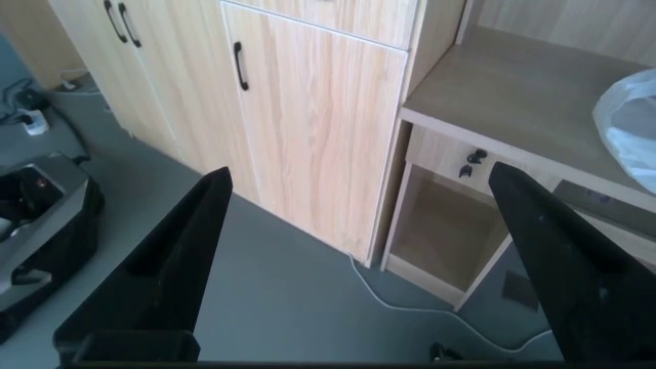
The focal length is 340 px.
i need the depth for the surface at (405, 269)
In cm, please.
110.0 centimetres
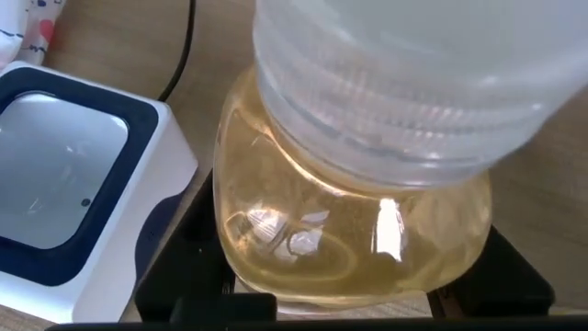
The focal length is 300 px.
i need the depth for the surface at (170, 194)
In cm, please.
17.1 centimetres
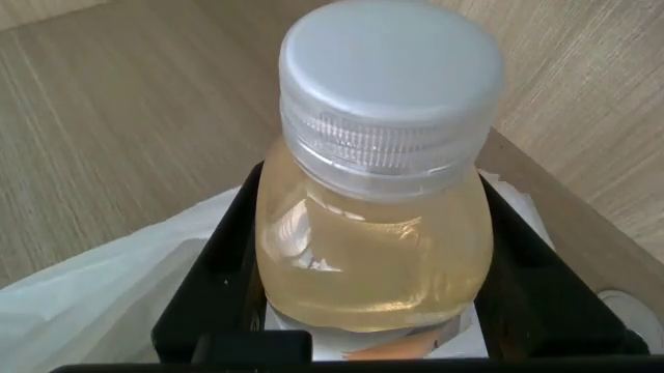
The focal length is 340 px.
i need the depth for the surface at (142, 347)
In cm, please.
20.8 centimetres
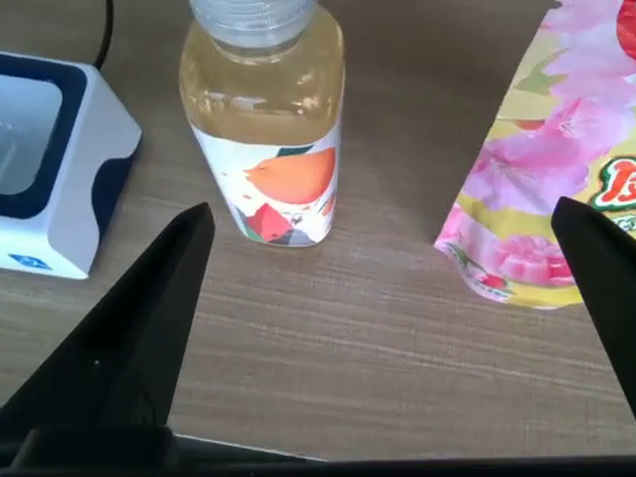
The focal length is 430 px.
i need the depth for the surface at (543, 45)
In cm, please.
11.8 centimetres
